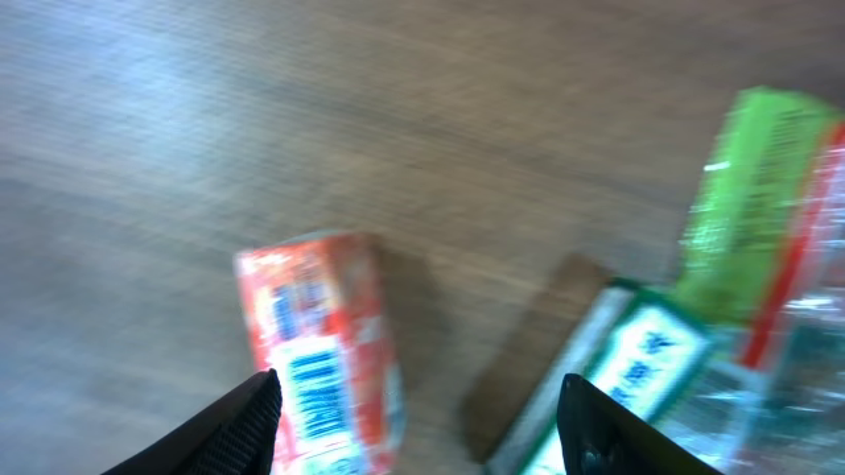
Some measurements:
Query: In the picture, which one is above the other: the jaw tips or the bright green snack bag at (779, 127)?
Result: the bright green snack bag at (779, 127)
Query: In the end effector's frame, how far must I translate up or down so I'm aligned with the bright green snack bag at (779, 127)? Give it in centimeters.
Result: 4 cm up
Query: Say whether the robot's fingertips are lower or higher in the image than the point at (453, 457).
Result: higher
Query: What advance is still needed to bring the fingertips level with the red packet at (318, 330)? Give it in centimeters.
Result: 2 cm
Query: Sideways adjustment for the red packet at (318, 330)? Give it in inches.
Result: 1 in left
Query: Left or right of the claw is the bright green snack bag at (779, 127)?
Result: right
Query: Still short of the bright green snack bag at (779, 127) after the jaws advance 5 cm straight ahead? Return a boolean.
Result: true
